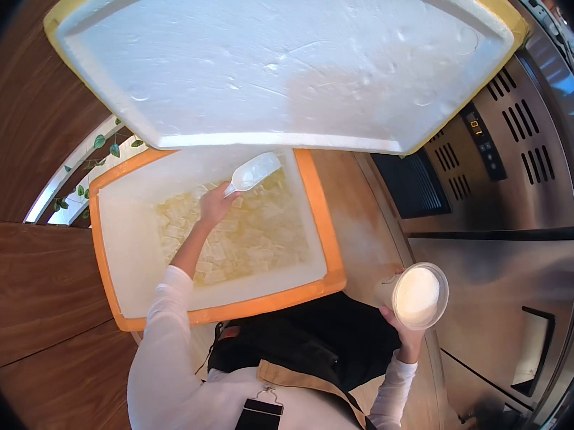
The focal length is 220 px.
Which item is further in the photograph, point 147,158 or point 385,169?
point 385,169

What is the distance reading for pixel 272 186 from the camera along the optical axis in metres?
0.713

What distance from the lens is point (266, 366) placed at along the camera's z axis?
241mm

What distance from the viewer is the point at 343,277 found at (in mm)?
403

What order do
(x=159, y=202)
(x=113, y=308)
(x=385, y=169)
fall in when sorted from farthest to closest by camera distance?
(x=159, y=202) → (x=385, y=169) → (x=113, y=308)

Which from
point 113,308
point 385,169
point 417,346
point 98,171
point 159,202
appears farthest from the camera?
point 98,171

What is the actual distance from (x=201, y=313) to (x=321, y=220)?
29.9cm

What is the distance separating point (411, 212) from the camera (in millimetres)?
541

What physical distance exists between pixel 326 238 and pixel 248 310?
0.202 m

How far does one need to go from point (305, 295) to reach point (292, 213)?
0.315 m

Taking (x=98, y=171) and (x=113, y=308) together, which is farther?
(x=98, y=171)

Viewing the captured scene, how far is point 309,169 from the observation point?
0.414 metres

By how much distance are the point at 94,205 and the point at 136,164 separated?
0.532ft

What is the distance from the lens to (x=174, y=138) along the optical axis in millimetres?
352

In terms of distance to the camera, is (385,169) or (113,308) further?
(385,169)

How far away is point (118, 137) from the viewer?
0.370 m

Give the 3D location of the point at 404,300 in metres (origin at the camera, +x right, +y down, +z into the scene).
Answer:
(0.162, 0.119, 0.259)

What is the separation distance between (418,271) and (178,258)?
43.3 centimetres

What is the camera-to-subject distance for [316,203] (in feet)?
1.338

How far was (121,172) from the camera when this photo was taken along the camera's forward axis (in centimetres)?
40.5

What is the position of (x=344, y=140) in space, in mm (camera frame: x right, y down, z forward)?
(98, -127, 353)

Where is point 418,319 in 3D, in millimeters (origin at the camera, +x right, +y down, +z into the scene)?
(189, 153, 252)

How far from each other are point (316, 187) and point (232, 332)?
37.8 cm
